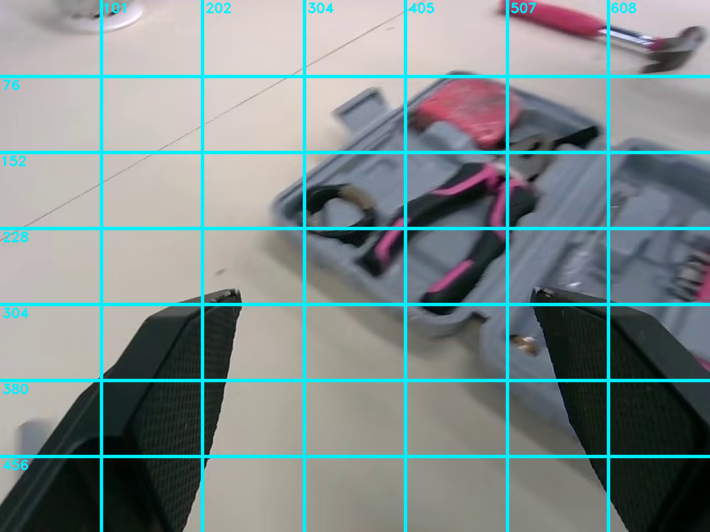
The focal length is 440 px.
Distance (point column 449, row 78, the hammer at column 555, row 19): 6.9in.
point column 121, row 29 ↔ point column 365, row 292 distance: 17.1in.
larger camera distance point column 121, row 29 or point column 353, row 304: Point column 121, row 29.
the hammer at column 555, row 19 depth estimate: 16.2in.
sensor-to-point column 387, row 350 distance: 8.1in.
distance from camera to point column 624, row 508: 2.8in.
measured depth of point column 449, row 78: 12.8in.
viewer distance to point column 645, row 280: 8.5in.
